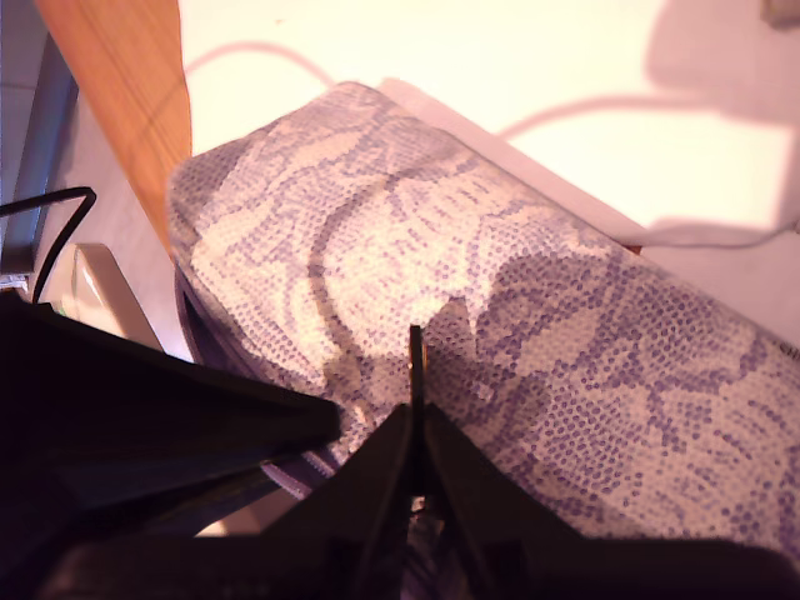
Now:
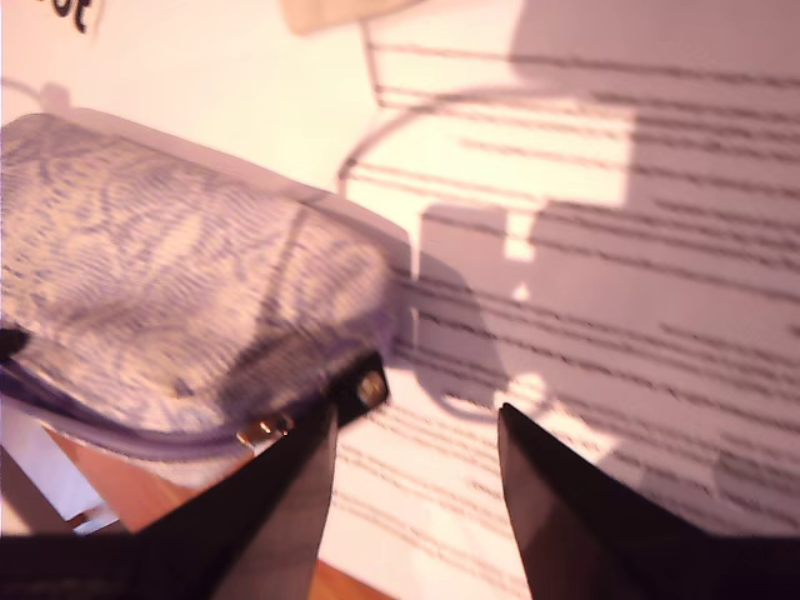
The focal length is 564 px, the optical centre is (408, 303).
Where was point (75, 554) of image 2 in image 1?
on the gripper
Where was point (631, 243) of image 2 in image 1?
out of view
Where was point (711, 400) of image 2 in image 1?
out of view
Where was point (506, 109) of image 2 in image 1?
out of view
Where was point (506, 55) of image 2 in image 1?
out of view
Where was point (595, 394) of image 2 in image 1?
out of view
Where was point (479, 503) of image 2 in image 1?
out of view
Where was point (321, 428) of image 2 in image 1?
on the gripper
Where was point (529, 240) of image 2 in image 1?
out of view
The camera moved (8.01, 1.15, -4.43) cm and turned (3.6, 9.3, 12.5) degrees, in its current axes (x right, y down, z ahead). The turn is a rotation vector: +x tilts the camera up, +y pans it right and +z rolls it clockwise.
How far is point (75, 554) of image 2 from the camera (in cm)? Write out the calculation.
Same point in image 1: it moves with the camera, so can't triangulate
Depth by eye ≈ 5.5 cm
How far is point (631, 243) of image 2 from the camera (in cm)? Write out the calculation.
Same point in image 1: out of view, so can't triangulate
Depth by eye ≈ 15.9 cm
